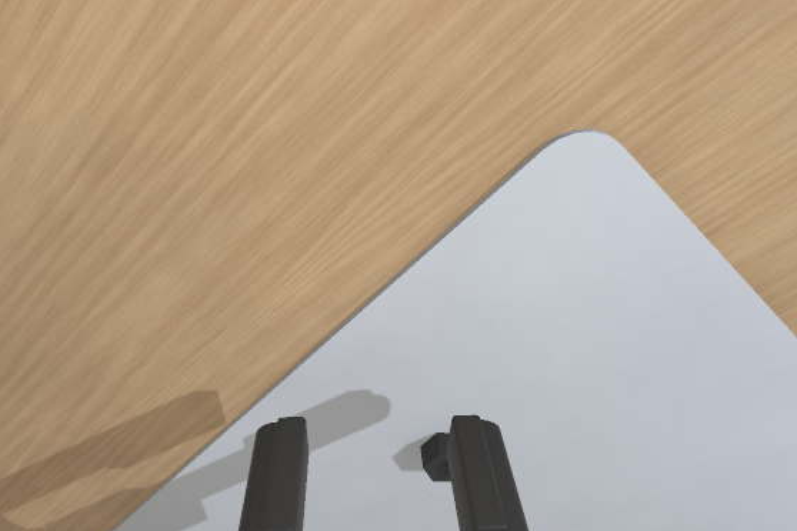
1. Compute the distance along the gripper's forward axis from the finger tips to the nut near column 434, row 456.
1.4 cm
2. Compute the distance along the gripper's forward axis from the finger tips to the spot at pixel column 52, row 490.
2.2 cm
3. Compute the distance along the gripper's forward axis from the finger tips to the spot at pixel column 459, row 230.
2.4 cm
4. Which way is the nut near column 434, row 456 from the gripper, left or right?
Right
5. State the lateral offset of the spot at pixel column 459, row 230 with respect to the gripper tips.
2.1 cm to the right
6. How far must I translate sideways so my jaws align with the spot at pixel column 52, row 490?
12.3 cm to the left
